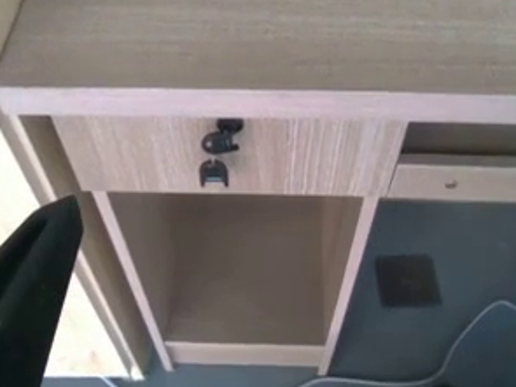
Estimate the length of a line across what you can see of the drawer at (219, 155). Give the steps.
True size ≈ 29.9 cm
Opposite edges: (66, 154), (395, 158)
Size in the image = √((395 − 66)² + (158 − 154)²) = 329 px
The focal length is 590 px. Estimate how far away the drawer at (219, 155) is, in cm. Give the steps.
Distance from the camera = focal length × true size / size in the image = 590 × 29.9 / 329 = 53.6 cm
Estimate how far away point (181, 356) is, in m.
1.062
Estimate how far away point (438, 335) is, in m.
1.138
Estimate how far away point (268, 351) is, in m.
1.017
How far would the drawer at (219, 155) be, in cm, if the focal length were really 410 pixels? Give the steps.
Distance from the camera = focal length × true size / size in the image = 410 × 29.9 / 329 = 37.3 cm
